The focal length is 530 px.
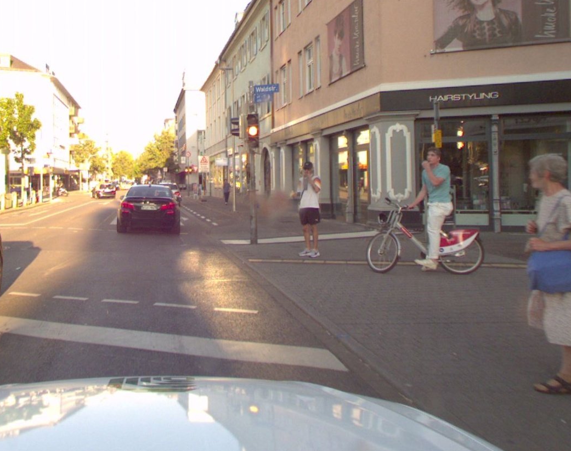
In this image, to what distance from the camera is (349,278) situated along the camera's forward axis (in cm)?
851

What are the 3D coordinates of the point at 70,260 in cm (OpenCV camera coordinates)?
(-398, 70, 932)

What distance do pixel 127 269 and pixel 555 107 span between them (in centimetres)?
1158

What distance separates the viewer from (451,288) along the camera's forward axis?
7911mm

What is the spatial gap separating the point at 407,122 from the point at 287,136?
9.70m

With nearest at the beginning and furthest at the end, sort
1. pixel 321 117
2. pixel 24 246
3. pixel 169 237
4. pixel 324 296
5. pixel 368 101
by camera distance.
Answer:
pixel 324 296 < pixel 24 246 < pixel 169 237 < pixel 368 101 < pixel 321 117

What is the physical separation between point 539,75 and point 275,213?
11.6 meters

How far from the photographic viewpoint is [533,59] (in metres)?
15.0

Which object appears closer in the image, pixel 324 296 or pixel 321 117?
pixel 324 296

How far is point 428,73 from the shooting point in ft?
50.1

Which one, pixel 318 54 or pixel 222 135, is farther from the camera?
pixel 222 135

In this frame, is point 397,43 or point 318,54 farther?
point 318,54

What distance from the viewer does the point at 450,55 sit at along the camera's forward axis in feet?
49.7

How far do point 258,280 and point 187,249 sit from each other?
4.07m

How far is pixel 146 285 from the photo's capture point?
7.39m

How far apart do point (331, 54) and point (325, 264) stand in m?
11.1

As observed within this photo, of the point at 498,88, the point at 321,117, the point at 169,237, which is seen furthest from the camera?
the point at 321,117

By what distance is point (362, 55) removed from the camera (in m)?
16.4

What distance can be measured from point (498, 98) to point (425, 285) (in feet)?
28.3

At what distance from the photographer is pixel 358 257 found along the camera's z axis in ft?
35.1

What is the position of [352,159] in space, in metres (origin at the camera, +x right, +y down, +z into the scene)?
(1.92, -2.09, 18.00)

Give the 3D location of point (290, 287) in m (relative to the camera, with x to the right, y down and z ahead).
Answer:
(-0.02, 0.82, 7.64)

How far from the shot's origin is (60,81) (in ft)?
234
